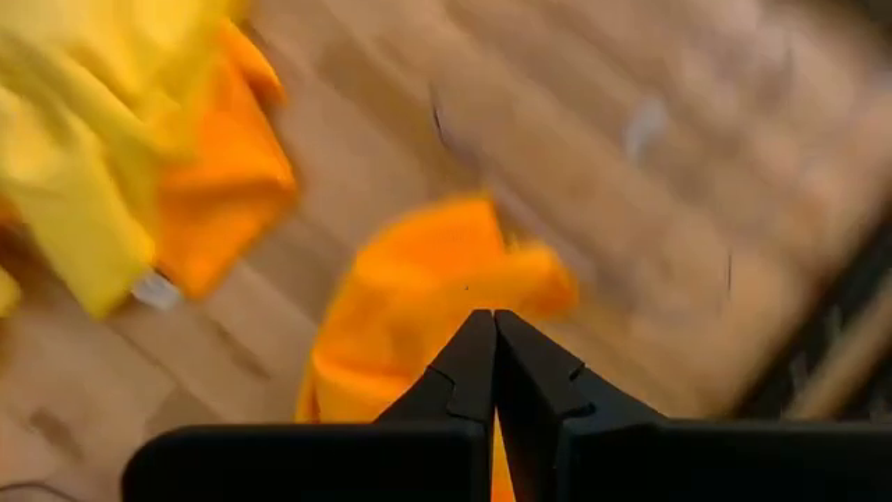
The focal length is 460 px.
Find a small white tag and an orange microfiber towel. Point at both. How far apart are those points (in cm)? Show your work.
Small white tag: pixel (156, 292), depth ≈ 31.0 cm
Orange microfiber towel: pixel (227, 194), depth ≈ 30.2 cm
Difference across the image ≈ 8.5 cm
Depth difference = 31.0 - 30.2 = 0.8 cm
Total distance = √(difference across the image² + depth difference²) = √(8.5² + 0.8²) = 8.5 cm
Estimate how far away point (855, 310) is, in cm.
30.4
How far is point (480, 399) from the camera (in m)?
0.07
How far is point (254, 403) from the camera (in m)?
0.31
